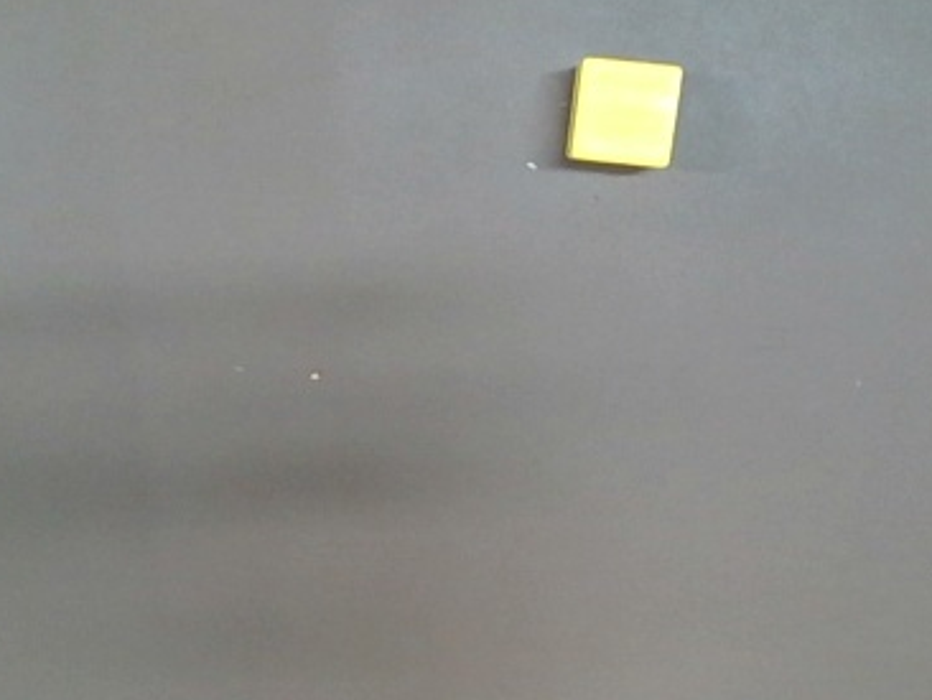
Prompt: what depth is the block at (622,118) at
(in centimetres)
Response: ~49.9 centimetres

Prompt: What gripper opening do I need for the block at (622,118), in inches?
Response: ~2.0 inches

